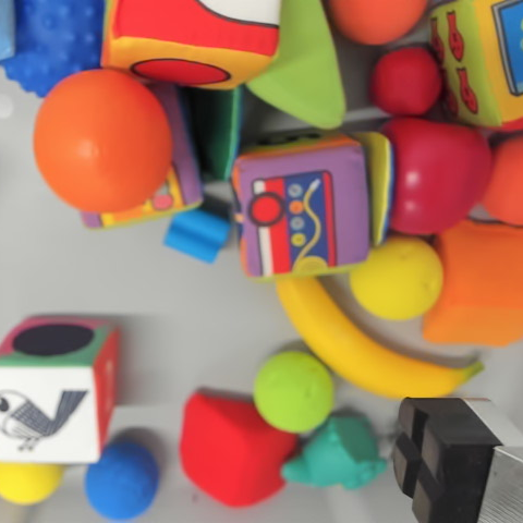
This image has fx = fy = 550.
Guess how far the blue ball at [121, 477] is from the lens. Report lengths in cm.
44.2
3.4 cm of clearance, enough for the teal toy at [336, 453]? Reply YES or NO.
NO
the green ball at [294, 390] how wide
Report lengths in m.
0.061
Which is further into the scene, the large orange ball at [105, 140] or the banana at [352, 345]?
banana
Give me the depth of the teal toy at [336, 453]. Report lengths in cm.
42.9
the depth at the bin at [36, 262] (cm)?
44.0
